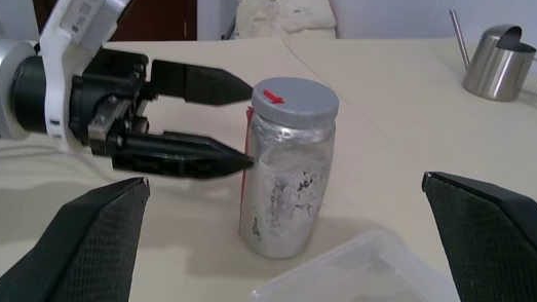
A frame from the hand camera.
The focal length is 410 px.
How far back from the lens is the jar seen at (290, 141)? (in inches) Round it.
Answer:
9in
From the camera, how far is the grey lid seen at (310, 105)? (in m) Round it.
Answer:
0.23m
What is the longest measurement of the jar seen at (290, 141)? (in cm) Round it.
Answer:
12cm
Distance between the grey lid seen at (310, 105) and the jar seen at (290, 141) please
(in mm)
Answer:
23mm
